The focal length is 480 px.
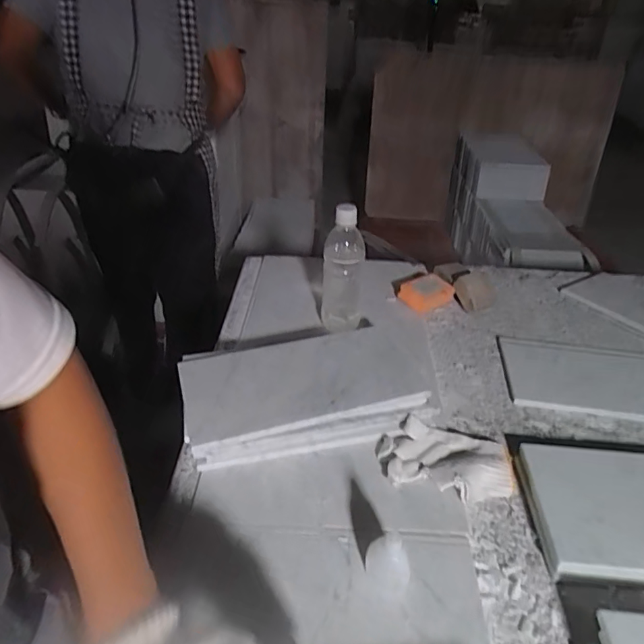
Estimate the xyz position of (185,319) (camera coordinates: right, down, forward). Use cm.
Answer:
(-44.1, -0.8, 156.9)

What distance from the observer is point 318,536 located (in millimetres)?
515

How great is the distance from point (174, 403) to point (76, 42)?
1.164 metres

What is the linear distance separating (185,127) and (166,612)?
1177 millimetres

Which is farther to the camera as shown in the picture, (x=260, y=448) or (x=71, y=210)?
(x=71, y=210)

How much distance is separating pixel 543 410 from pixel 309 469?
0.354 m

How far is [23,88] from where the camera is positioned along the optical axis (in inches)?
52.62

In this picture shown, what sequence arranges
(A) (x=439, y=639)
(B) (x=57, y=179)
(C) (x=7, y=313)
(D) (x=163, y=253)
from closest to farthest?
(C) (x=7, y=313)
(A) (x=439, y=639)
(D) (x=163, y=253)
(B) (x=57, y=179)

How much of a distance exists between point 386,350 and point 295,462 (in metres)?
0.200

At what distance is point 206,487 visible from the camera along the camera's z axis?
1.821ft

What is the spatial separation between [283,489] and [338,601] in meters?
0.136

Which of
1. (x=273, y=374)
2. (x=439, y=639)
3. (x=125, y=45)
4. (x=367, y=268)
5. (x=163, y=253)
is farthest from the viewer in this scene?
(x=163, y=253)

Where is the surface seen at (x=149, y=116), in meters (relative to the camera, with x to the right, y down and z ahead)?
(-0.422, -0.501, 1.197)

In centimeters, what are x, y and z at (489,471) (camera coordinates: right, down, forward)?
(19.8, 17.7, 56.6)

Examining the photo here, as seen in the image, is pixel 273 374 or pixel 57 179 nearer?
pixel 273 374

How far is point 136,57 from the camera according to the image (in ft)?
3.807

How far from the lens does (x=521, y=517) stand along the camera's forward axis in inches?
21.60

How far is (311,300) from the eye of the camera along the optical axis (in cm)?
89.4

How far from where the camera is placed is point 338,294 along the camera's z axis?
812mm

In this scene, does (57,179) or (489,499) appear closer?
(489,499)

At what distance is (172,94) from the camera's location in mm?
1273

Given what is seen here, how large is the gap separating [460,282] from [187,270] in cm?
82.0

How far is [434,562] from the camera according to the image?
494 millimetres
